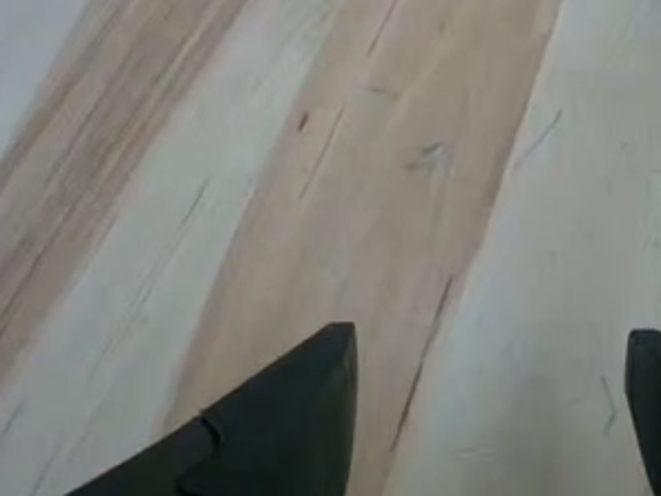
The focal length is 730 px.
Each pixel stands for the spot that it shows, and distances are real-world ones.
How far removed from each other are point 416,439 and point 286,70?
0.266 feet

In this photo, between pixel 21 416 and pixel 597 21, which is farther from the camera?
pixel 597 21

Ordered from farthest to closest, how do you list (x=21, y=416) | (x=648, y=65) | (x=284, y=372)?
(x=648, y=65)
(x=21, y=416)
(x=284, y=372)

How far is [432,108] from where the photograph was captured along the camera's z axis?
0.521ft

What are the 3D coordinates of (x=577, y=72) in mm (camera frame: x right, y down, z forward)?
(59, -42, 166)

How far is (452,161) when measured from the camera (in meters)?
0.16

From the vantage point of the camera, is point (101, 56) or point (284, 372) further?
point (101, 56)

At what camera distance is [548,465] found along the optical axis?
0.14 metres

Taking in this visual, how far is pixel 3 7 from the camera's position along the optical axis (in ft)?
0.49

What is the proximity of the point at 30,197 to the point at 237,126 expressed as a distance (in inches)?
1.61

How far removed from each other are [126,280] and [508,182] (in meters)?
0.08

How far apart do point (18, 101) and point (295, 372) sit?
0.09 m

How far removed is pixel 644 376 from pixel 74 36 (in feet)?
0.41

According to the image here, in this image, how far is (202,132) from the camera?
0.494 ft

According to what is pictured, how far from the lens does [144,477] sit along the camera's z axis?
65 mm

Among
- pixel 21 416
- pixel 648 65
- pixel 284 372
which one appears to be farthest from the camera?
pixel 648 65

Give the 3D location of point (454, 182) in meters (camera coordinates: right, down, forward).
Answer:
(0.027, -0.014, 0.156)

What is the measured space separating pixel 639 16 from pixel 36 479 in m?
0.17

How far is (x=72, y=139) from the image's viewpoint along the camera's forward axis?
14.7cm

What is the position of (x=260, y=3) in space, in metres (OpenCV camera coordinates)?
(-0.015, -0.053, 0.159)

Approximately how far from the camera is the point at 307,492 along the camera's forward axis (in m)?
0.08

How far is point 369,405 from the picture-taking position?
14.2 centimetres

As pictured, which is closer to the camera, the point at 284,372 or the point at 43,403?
the point at 284,372
